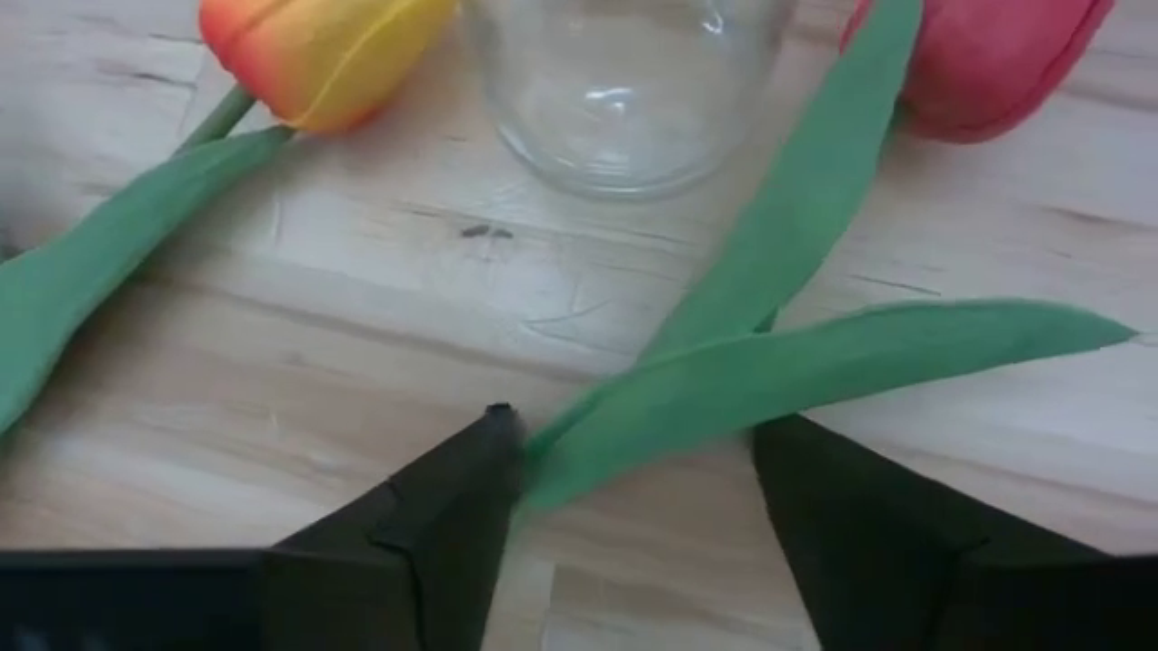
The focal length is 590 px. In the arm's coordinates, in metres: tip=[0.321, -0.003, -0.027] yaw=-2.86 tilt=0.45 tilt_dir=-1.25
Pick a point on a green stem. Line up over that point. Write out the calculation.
Green stem: pixel (236, 105)
Where the gripper would land: (637, 427)
Error right in the picture: about -0.073 m
Error up in the picture: about 0.058 m
Picture right, in the arm's axes = (cos(yaw), sin(yaw)) = (cos(-2.86), sin(-2.86)) = (-0.961, -0.278)
Picture up, in the arm's axes = (-sin(yaw), cos(yaw)) = (0.278, -0.961)
Move = error right * picture right + error up * picture up = -0.073 * (-0.961, -0.278) + 0.058 * (0.278, -0.961) = (0.086, -0.035) m
New position = tip + move = (0.321, -0.003) + (0.086, -0.035) = (0.407, -0.038) m
Length of the move = sqrt(0.086^2 + (-0.035)^2) = 0.093 m
Lined up before moving (within 0.02 m)? 0.093 >= 0.02, so no
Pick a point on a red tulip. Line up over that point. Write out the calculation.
Red tulip: pixel (999, 46)
Where the gripper would land: (637, 427)
Error right in the picture: about 0.048 m
Error up in the picture: about 0.056 m
Picture right, in the arm's axes = (cos(yaw), sin(yaw)) = (cos(-2.86), sin(-2.86)) = (-0.961, -0.278)
Picture up, in the arm's axes = (-sin(yaw), cos(yaw)) = (0.278, -0.961)
Move = error right * picture right + error up * picture up = 0.048 * (-0.961, -0.278) + 0.056 * (0.278, -0.961) = (-0.031, -0.067) m
New position = tip + move = (0.321, -0.003) + (-0.031, -0.067) = (0.290, -0.070) m
Length of the move = sqrt((-0.031)^2 + (-0.067)^2) = 0.074 m
Lined up before moving (within 0.02 m)? 0.074 >= 0.02, so no
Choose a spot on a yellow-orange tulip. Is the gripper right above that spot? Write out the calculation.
Yellow-orange tulip: pixel (319, 55)
Where the gripper would land: (637, 427)
Error right in the picture: about -0.053 m
Error up in the picture: about 0.061 m
Picture right, in the arm's axes = (cos(yaw), sin(yaw)) = (cos(-2.86), sin(-2.86)) = (-0.961, -0.278)
Picture up, in the arm's axes = (-sin(yaw), cos(yaw)) = (0.278, -0.961)
Move = error right * picture right + error up * picture up = -0.053 * (-0.961, -0.278) + 0.061 * (0.278, -0.961) = (0.068, -0.044) m
New position = tip + move = (0.321, -0.003) + (0.068, -0.044) = (0.389, -0.047) m
Length of the move = sqrt(0.068^2 + (-0.044)^2) = 0.081 m
Lined up (within 0.02 m)? 0.081 >= 0.02, so no
